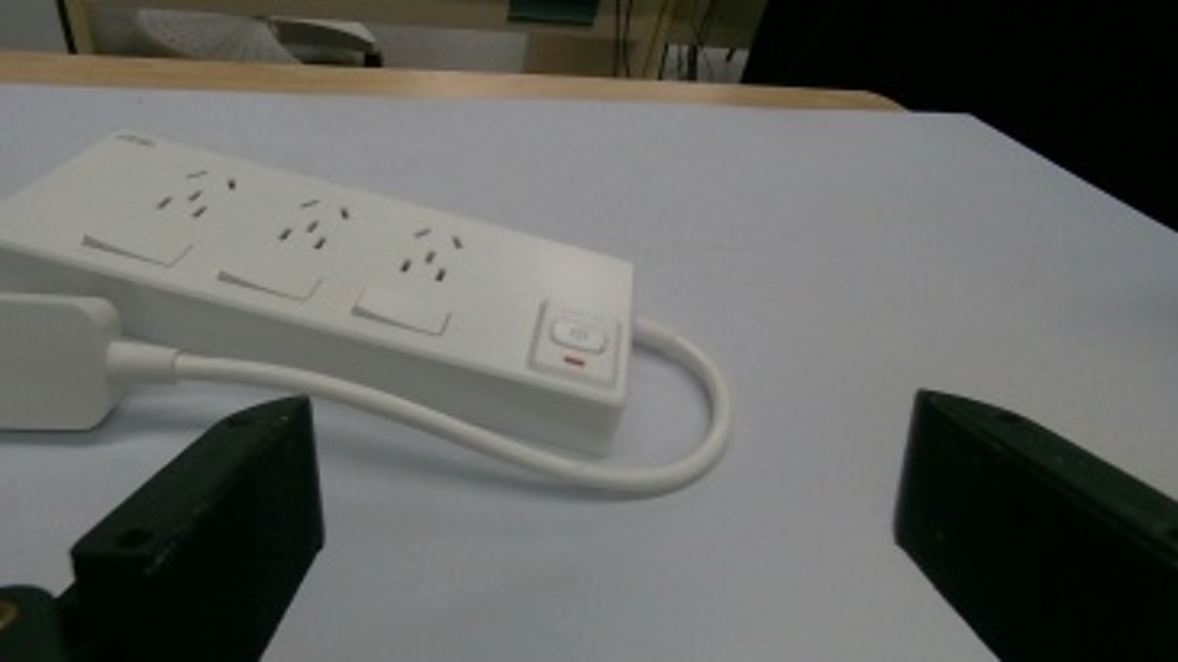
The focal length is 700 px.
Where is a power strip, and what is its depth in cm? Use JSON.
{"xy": [253, 263], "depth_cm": 23.0}
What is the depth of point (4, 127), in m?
0.31
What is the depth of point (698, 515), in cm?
22.5
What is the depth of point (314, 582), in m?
0.18
